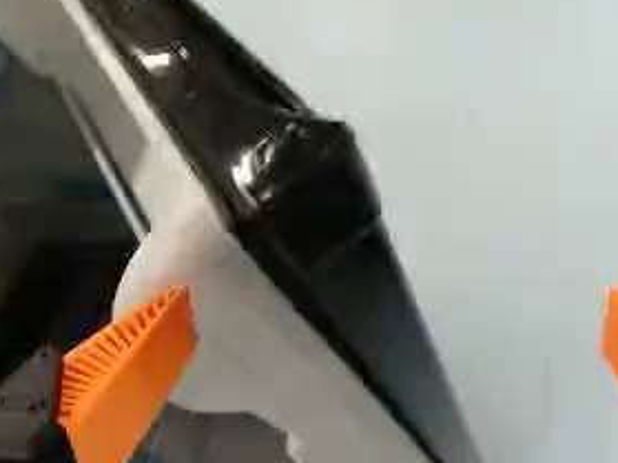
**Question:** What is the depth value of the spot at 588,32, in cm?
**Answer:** Close to 120.5 centimetres.

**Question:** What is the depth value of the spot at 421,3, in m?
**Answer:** The spot at 421,3 sits about 1.445 metres away.

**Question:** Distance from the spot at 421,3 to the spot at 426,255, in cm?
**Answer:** It's about 84.3 centimetres.

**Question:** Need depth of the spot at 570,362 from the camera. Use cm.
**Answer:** About 81.5 centimetres from the camera.

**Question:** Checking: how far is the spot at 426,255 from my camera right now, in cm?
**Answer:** 99.3 centimetres or so.

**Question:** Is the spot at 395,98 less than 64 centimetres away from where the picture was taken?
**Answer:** No.

